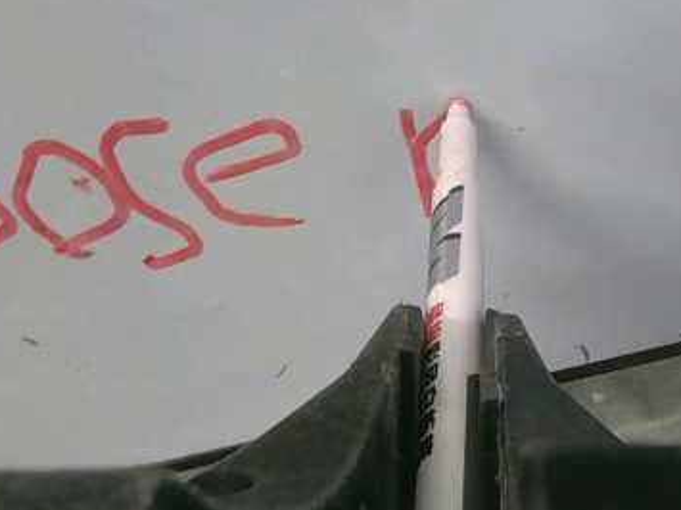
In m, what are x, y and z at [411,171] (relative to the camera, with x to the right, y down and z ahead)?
(0.017, -0.020, 0.198)

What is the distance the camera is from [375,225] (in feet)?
0.681

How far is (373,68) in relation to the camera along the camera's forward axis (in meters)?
0.180

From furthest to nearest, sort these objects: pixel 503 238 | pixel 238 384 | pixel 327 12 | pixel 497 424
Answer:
pixel 238 384
pixel 503 238
pixel 327 12
pixel 497 424

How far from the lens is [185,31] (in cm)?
17.3

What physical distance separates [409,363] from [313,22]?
3.25 inches

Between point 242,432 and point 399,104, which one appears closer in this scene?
point 399,104

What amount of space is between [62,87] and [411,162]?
2.95 inches

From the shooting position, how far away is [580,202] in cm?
20.6

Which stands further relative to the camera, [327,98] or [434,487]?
[327,98]

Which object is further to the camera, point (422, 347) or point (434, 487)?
point (422, 347)

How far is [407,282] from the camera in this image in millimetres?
220

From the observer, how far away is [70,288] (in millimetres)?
214

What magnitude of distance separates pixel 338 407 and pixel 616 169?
0.125 m

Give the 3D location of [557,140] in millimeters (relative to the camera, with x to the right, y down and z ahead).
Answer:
(52, -27, 194)

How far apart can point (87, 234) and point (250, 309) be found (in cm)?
4.3

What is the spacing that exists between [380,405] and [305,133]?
0.326ft

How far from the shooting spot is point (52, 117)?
0.606 feet

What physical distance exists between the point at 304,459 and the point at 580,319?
163 millimetres

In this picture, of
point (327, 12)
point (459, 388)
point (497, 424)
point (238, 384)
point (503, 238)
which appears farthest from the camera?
point (238, 384)

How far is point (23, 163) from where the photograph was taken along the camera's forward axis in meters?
0.191

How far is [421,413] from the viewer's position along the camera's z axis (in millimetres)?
124

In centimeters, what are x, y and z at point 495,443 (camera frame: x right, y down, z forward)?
(1.8, 2.2, 9.6)
